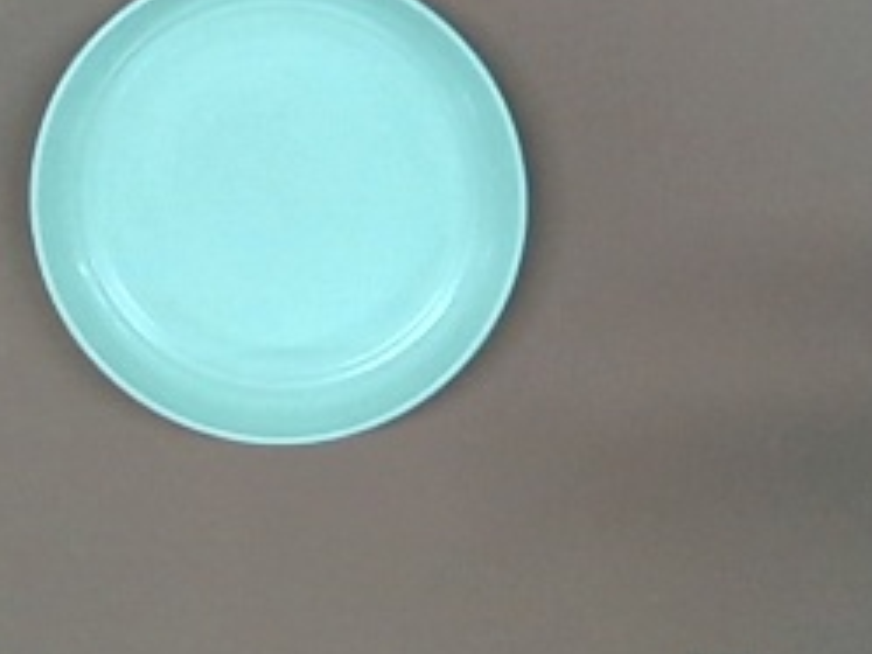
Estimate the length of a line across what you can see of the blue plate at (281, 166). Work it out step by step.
Physical size: about 19.8 cm
Edge pixels: (33, 201), (527, 201)
Size in the image = 527 - 33 = 494 px
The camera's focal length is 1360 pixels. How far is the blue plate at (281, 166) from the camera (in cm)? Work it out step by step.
Depth = focal length * physical size / size in the image = 1360 * 19.8 / 494 = 54.5 cm
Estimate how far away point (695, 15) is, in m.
0.556
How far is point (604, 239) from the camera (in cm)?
57.2
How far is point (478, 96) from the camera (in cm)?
54.2
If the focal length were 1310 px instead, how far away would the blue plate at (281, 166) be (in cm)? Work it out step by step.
Depth = focal length * physical size / size in the image = 1310 * 19.8 / 494 = 52.5 cm
